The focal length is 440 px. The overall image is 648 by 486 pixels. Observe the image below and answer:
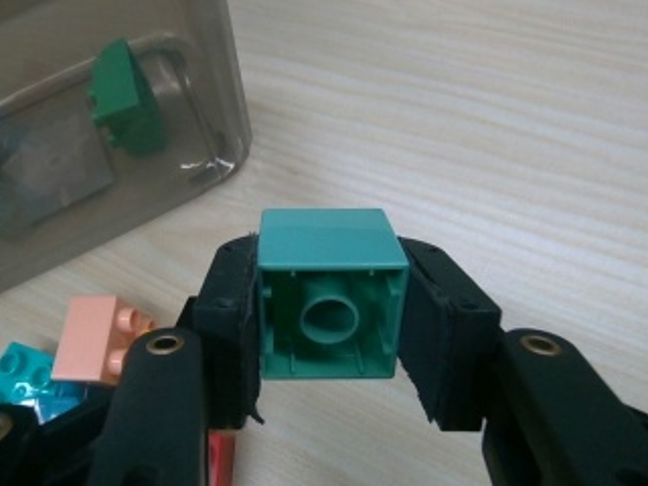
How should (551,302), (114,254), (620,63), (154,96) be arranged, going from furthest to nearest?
(620,63)
(114,254)
(551,302)
(154,96)

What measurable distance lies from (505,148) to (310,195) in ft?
0.31

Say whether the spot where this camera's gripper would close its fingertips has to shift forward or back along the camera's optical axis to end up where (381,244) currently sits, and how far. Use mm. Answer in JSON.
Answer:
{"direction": "back", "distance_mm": 20}

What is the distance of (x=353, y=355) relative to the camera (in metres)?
0.09

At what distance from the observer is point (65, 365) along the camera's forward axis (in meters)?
0.15

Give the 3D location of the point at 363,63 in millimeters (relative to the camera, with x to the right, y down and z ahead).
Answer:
(21, -98, 243)

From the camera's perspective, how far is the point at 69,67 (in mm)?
119

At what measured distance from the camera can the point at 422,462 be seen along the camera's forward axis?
0.527 feet

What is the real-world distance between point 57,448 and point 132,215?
0.16 metres

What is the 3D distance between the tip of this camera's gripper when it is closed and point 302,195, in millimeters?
102

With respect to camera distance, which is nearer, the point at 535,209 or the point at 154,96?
the point at 154,96

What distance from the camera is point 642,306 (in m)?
0.18

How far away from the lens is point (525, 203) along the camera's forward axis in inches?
7.93

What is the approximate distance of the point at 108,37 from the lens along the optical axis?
118 millimetres

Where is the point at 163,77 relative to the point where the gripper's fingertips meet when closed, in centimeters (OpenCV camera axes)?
(-5.3, -6.1, 2.9)

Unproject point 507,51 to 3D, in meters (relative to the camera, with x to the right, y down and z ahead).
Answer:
(0.096, -0.101, 0.239)

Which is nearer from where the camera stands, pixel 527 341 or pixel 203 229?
pixel 527 341

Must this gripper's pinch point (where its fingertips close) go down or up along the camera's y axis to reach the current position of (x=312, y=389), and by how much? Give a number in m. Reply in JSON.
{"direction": "down", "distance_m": 0.051}

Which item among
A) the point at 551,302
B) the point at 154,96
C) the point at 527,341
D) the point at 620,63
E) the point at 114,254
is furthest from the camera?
the point at 620,63

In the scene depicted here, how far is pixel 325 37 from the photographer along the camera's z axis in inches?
9.99

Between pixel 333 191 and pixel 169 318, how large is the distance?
3.74 inches

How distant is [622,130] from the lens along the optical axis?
214 mm

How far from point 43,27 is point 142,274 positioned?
0.387ft

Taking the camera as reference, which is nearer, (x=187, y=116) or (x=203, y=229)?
(x=187, y=116)

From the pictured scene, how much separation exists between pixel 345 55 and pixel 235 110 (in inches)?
3.85

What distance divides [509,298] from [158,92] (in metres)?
0.15

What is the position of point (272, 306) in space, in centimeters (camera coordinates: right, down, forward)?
(-1.1, 1.3, 9.0)
